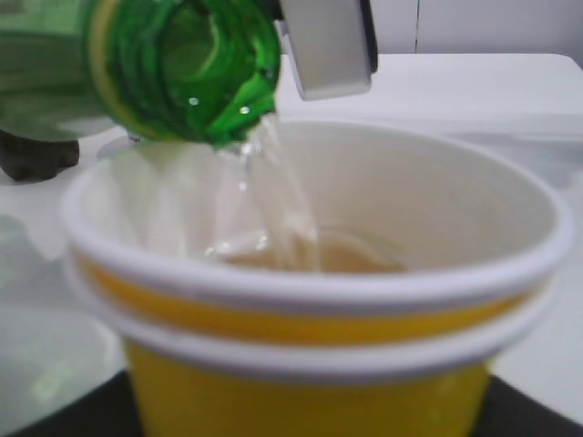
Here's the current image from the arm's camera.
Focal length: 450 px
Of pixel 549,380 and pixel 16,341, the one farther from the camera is pixel 16,341.
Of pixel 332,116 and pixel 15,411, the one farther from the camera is pixel 332,116.
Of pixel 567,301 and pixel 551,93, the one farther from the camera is pixel 551,93.
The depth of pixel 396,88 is 48 centimeters.
